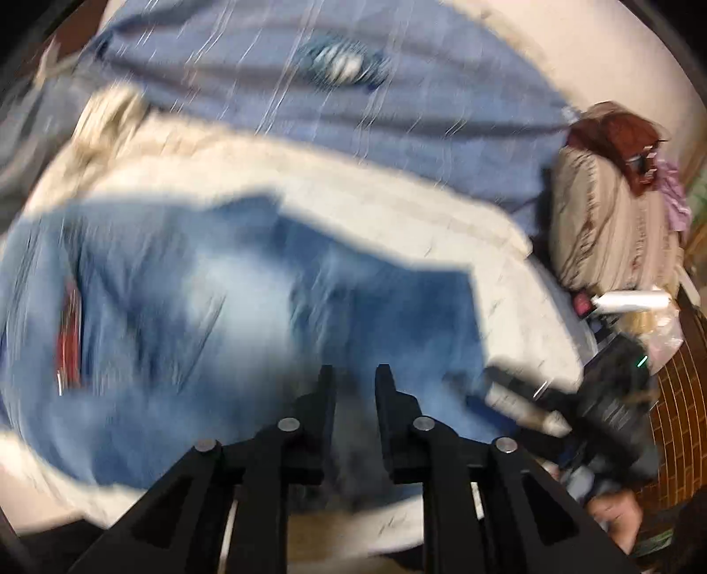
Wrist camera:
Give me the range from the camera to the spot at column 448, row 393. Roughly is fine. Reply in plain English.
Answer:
About 7 inches.
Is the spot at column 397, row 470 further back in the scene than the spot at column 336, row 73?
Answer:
No
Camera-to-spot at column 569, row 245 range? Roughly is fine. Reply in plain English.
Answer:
Roughly 17 inches from the viewpoint.
